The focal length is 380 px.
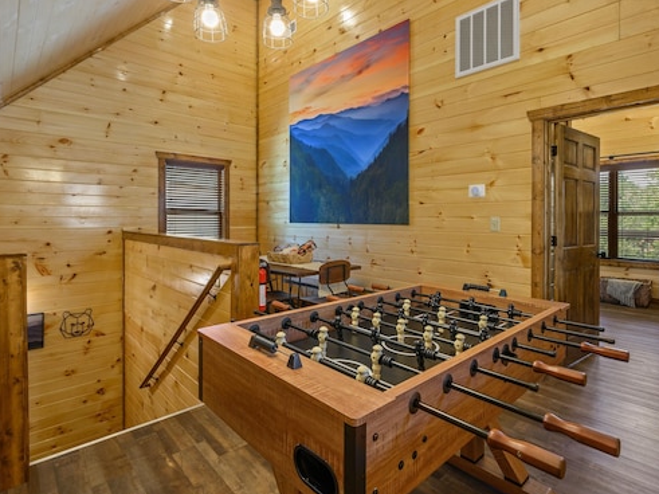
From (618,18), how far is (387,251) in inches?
102

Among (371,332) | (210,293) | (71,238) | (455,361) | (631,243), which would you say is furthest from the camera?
(631,243)

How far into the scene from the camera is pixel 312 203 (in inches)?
198

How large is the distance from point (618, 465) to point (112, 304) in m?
5.00

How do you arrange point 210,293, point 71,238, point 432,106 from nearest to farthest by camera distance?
1. point 210,293
2. point 432,106
3. point 71,238

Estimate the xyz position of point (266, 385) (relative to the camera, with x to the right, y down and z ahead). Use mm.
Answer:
(-179, 395, 1102)

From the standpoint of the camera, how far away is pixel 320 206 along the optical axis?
4.92 meters

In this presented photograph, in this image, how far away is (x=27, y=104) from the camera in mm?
4157

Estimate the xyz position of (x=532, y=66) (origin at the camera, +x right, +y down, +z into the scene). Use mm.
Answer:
(1572, -1400, 2948)

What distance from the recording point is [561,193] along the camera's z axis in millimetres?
3079

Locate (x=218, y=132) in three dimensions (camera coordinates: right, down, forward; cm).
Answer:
(-162, -167, 556)

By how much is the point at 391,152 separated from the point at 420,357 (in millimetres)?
2985

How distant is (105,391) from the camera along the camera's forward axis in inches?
184

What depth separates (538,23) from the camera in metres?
2.90

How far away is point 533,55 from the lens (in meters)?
2.94

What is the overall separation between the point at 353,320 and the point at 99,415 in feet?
14.0

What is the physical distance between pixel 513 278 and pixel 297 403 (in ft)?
8.61

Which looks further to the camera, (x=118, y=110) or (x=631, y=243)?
(x=631, y=243)

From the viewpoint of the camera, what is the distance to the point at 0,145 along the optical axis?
4.03m

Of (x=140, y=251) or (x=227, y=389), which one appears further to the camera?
(x=140, y=251)

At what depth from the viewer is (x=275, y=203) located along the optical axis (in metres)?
5.70

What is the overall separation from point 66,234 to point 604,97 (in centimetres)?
531

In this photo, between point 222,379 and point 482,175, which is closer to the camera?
point 222,379
